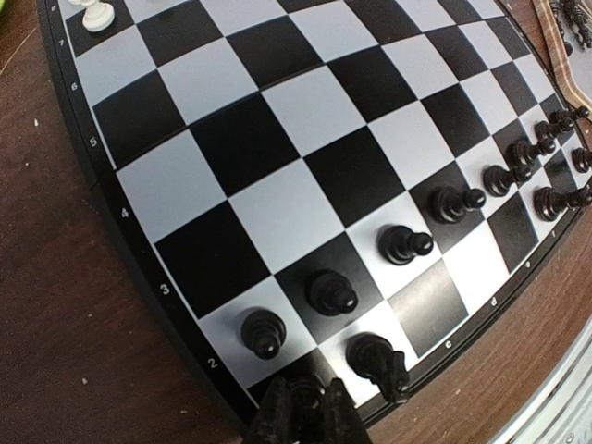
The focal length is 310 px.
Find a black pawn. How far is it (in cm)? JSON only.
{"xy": [401, 245], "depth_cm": 11.2}
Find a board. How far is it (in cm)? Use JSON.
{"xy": [253, 136], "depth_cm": 11.2}
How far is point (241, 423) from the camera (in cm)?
10.1
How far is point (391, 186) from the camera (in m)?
0.12
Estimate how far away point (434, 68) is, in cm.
13.1
